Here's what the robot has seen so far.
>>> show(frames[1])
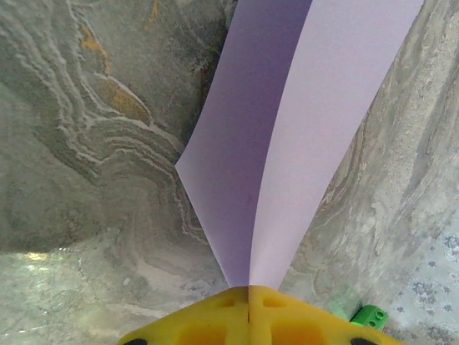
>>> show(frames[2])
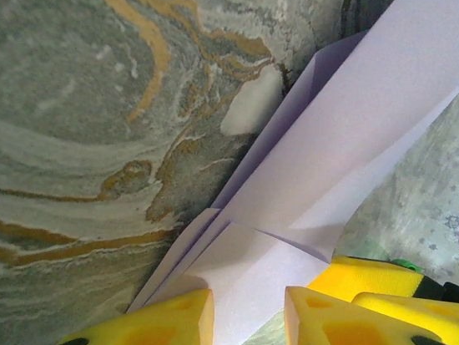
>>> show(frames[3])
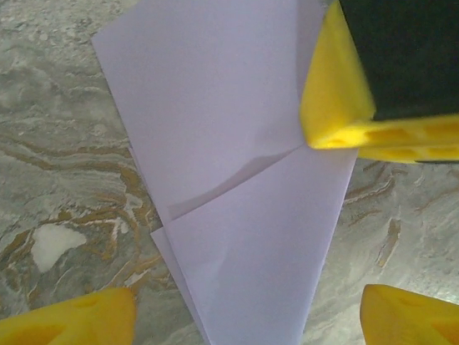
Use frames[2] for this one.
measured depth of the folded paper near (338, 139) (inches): 4
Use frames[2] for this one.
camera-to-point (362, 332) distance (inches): 3
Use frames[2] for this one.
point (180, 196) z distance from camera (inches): 3
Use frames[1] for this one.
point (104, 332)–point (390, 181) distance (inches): 8
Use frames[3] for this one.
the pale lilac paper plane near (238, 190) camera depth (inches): 6
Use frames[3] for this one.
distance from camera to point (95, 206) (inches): 6
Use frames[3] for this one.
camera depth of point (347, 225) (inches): 6
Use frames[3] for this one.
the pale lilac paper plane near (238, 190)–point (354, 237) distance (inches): 2
